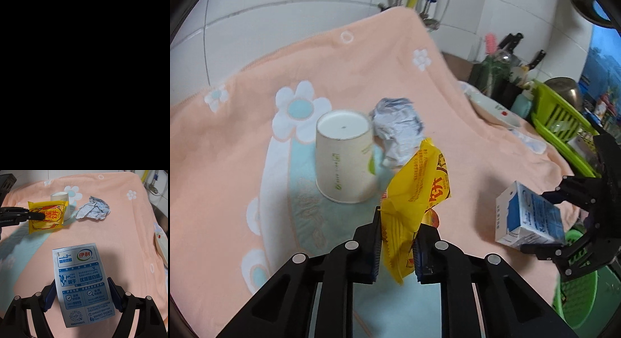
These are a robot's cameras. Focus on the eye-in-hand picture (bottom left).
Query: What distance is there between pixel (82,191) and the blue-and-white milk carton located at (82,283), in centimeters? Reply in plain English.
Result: The actual distance between pixel (82,191) and the blue-and-white milk carton located at (82,283) is close to 35.1 centimeters.
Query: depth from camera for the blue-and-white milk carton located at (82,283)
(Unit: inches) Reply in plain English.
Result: In this image, the depth of the blue-and-white milk carton located at (82,283) is roughly 3.5 inches.
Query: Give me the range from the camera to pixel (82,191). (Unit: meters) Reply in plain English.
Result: Pixel (82,191) appears at a camera distance of 0.263 meters.
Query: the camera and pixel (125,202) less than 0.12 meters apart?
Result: no
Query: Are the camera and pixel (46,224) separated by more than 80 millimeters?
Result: yes
